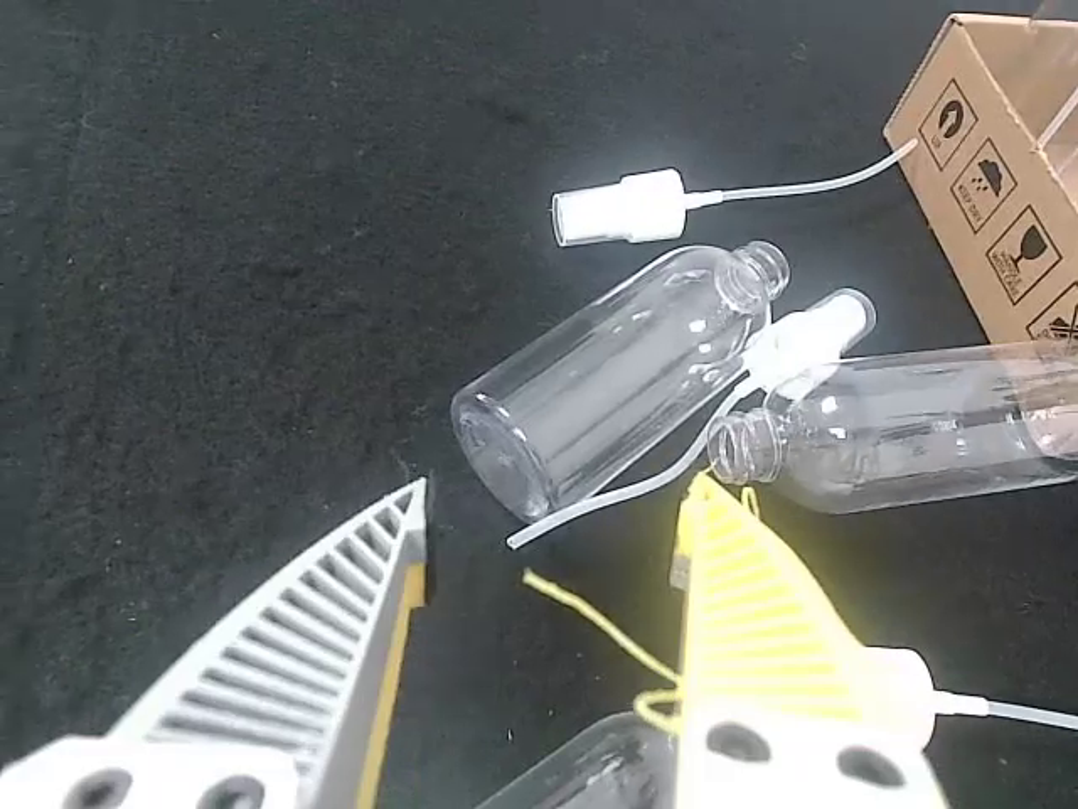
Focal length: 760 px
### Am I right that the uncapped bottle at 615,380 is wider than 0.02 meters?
Yep.

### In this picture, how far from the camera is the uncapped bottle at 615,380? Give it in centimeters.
Roughly 19.4 centimeters.

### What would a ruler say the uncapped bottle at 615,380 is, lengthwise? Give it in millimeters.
Approximately 111 millimeters.

